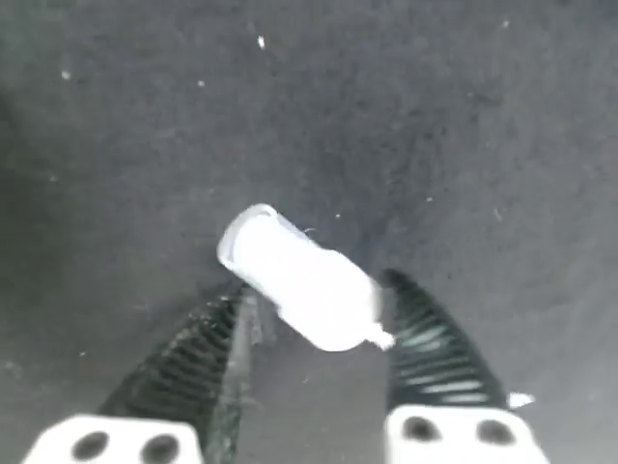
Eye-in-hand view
Input: What is the depth value of pixel 578,234? [millimetres] Format: JSON
Output: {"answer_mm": 152}
Input: Of pixel 521,449 and pixel 578,153, which is a longer way from the camera? Format: JSON
Output: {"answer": "pixel 578,153"}
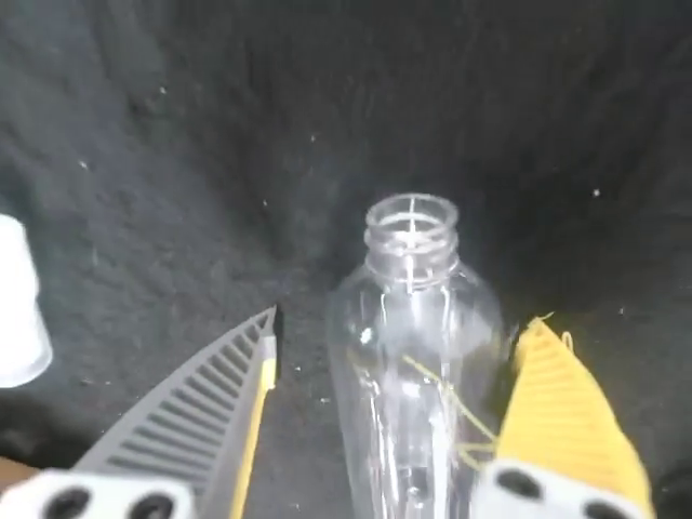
Input: What is the depth value of pixel 85,442? [millimetres] Format: JSON
Output: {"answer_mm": 173}
Input: Of pixel 79,159 and pixel 49,402, which is a longer way from the camera? Format: JSON
Output: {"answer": "pixel 49,402"}
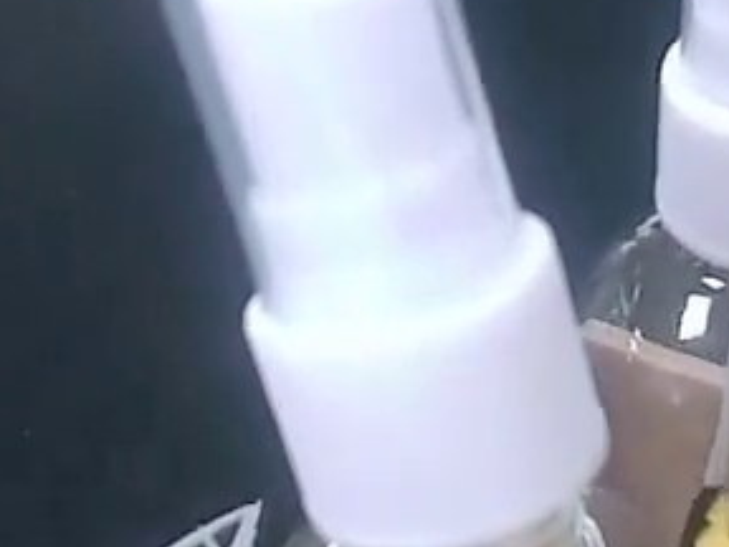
Input: What is the depth value of pixel 168,148? [millimetres] Format: JSON
Output: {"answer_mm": 363}
Input: Of pixel 689,117 and pixel 163,216, which is a longer way from the camera? Format: JSON
Output: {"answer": "pixel 163,216"}
